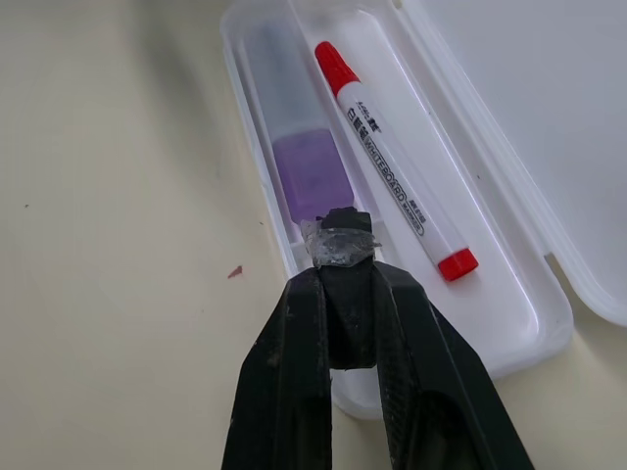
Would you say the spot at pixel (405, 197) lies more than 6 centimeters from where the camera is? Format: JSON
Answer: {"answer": true}
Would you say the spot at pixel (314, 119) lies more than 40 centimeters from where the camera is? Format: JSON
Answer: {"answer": false}
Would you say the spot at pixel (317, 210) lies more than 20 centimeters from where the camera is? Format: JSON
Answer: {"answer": false}
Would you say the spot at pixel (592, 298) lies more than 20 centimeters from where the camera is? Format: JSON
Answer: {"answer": false}
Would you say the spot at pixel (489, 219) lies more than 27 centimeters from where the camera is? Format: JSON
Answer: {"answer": false}
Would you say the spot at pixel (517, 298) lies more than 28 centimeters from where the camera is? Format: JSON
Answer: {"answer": false}
